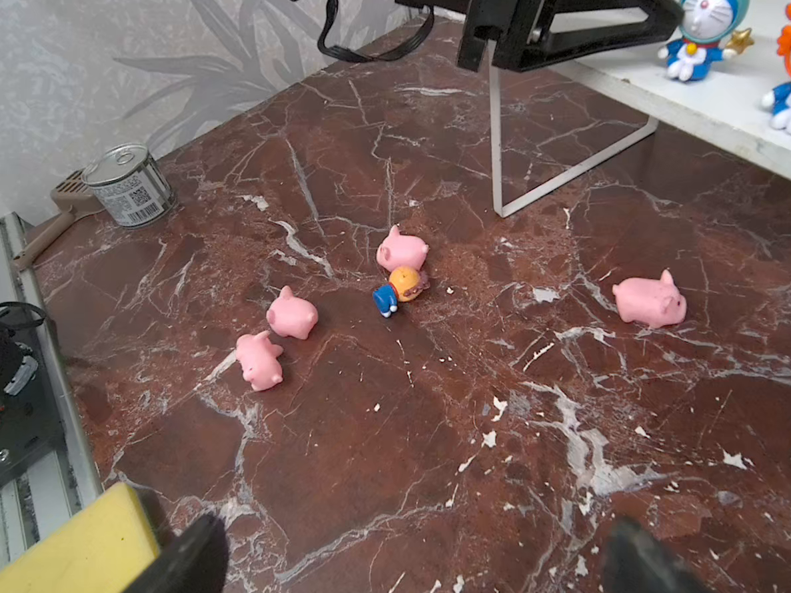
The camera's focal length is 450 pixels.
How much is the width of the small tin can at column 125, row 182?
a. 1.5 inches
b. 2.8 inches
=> b
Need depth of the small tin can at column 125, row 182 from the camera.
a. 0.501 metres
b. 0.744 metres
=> a
